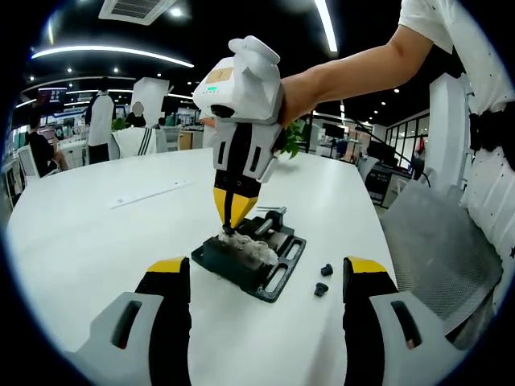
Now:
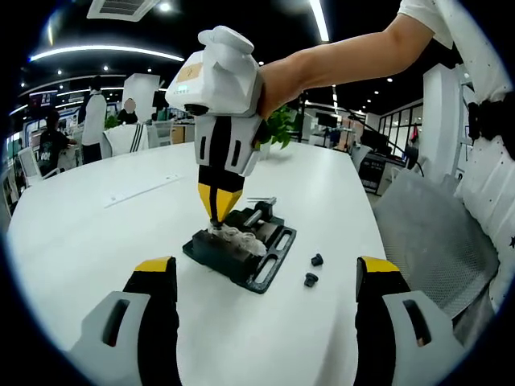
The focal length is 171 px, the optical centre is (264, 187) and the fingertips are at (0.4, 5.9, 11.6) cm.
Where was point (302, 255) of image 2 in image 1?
[312, 265]
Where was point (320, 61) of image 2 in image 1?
[334, 76]
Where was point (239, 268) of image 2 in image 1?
[250, 277]
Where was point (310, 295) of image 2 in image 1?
[319, 305]
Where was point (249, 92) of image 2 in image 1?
[272, 100]
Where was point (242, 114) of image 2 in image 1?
[265, 121]
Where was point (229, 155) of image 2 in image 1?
[248, 161]
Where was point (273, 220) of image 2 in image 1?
[283, 230]
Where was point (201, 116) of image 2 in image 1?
[223, 120]
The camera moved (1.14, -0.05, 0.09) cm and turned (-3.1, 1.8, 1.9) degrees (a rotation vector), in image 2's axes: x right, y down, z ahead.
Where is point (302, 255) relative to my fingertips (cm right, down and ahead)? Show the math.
Same point in image 1: (312, 265)
Lens distortion: small
Corrected for the turn = (312, 265) rotated by (3.1, -1.8, -1.9) degrees = (308, 252)
Disparity in x = 308 − 302 = 6 px, too small to triangulate
Depth by eye ≈ 26.6 cm
Right of the camera ≈ 6.5 cm
Down from the camera ≈ 11.4 cm
Offset = (right, down, depth) − fingertips = (6.5, 11.4, 26.6) − (0.4, 5.9, 11.6) = (6.1, 5.5, 15.0) cm
Would the fingertips close on that exact spot? no
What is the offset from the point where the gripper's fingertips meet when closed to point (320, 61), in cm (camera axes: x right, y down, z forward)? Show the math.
Same point in image 1: (334, 76)
Lens distortion: too large to triangulate
Depth by eye ≈ 14.5 cm
Right of the camera ≈ 6.3 cm
Down from the camera ≈ -14.2 cm
Offset = (right, down, depth) − fingertips = (6.3, -14.2, 14.5) − (0.4, 5.9, 11.6) = (5.9, -20.1, 2.9) cm
Would the fingertips close on that exact spot? no
